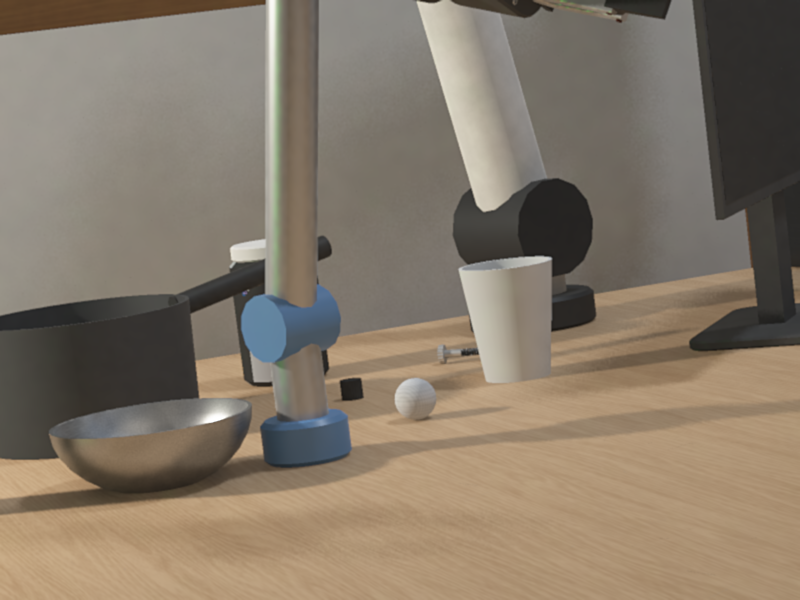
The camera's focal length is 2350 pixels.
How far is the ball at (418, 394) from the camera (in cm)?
199.8
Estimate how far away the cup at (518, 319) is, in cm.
216.9
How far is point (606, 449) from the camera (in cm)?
177.0
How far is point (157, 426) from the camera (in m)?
1.93
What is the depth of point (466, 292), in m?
2.16
